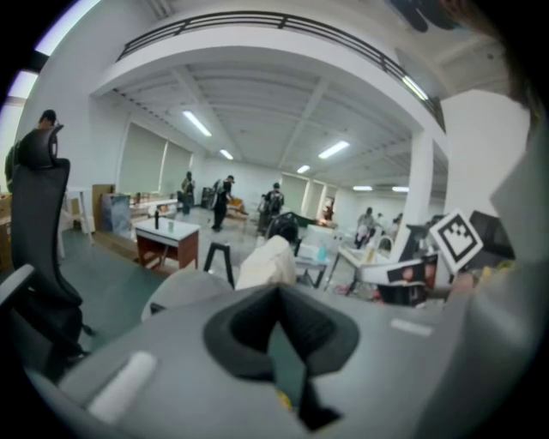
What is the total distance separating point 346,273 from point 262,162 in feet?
16.920

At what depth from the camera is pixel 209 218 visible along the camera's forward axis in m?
4.519

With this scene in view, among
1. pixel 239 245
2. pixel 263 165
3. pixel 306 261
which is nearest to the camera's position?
pixel 306 261

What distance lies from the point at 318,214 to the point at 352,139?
3991mm

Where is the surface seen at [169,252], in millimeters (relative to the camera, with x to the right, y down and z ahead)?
(-1160, 355, 1157)

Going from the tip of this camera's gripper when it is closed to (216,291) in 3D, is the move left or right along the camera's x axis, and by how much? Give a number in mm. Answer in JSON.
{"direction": "left", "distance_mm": 315}

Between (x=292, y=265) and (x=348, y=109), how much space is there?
8.132ft

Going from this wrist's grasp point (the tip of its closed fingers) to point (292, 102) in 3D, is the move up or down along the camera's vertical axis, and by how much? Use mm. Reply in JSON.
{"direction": "up", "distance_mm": 2049}

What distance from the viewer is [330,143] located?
9.467 ft

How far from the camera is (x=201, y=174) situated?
5688mm

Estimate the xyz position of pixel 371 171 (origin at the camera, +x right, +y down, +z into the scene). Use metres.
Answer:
(3.402, -1.724, 3.822)

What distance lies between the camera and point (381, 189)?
14.670ft

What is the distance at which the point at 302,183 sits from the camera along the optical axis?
558.1 cm

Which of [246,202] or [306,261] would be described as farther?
[246,202]

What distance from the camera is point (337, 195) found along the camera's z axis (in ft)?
17.499

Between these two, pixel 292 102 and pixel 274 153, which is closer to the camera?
pixel 292 102

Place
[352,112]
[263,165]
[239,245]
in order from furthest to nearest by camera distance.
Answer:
[263,165] > [239,245] > [352,112]

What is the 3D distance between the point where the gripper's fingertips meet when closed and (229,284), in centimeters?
70.8

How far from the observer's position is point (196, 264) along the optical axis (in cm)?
137.4

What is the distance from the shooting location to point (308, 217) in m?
5.851

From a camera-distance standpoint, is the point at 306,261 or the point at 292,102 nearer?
the point at 306,261

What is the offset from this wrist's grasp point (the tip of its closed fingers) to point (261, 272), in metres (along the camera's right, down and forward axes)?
(-0.046, 0.086, 0.218)

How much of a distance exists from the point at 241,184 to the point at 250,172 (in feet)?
2.194

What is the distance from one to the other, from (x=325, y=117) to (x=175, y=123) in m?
4.016

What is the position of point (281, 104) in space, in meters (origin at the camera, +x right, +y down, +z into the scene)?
(0.112, -2.054, 1.821)

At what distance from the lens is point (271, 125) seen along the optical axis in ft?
8.713

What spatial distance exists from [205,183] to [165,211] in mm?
2798
